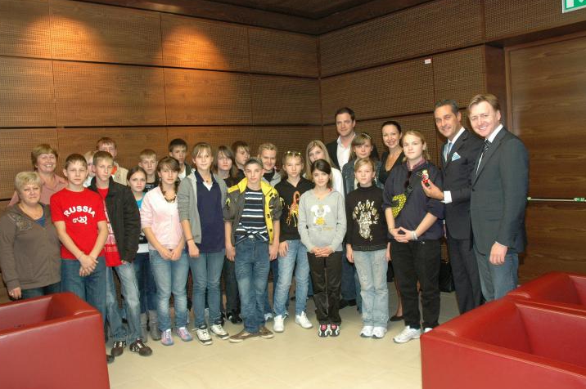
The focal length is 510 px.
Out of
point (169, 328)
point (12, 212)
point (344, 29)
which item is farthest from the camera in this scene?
point (344, 29)

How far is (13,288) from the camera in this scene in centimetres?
316

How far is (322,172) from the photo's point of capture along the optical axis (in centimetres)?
388

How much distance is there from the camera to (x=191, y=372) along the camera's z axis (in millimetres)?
3364

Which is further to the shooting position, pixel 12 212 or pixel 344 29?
pixel 344 29

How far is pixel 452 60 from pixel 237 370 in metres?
3.58

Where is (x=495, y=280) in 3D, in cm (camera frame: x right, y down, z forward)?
(118, 50, 295)

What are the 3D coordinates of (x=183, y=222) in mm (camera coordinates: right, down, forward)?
(-819, 212, 3790)

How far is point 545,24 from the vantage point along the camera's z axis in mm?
4380

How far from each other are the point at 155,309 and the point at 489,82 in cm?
365

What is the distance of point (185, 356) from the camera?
143 inches

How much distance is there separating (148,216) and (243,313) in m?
1.05

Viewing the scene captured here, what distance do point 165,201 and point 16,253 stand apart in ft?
3.49

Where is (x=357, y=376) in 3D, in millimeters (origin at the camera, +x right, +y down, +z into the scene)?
(404, 1146, 3182)

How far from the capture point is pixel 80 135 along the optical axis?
4537 millimetres

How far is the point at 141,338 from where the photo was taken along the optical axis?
3805mm

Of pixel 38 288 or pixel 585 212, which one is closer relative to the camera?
pixel 38 288

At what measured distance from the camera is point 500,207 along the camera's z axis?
289 cm

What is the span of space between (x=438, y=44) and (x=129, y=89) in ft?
10.1

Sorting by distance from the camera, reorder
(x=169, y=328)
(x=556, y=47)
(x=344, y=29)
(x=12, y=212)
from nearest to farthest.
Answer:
1. (x=12, y=212)
2. (x=169, y=328)
3. (x=556, y=47)
4. (x=344, y=29)

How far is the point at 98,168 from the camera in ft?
11.9

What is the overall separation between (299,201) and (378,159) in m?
0.88

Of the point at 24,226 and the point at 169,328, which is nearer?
the point at 24,226
